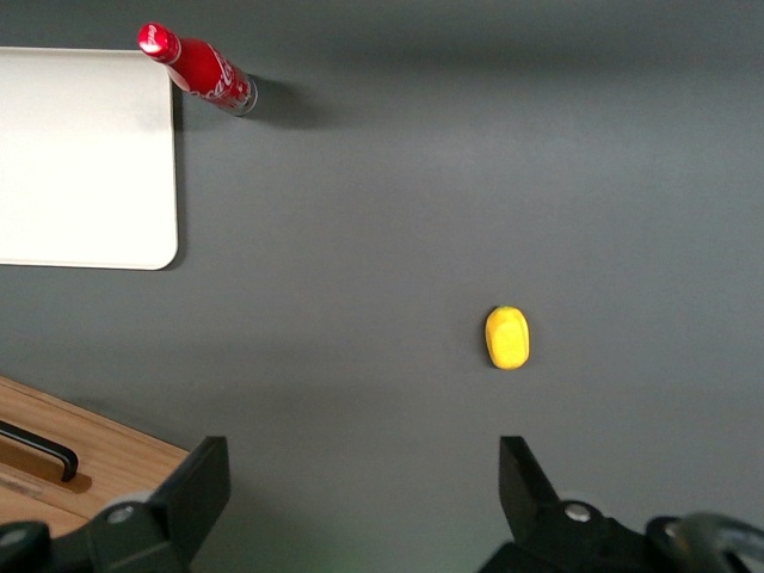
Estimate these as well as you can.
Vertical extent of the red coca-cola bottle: 0.18 m
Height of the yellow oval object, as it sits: 0.04 m
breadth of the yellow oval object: 0.05 m
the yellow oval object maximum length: 0.08 m
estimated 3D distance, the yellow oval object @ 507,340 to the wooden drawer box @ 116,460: 0.50 m
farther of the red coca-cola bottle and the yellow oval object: the yellow oval object
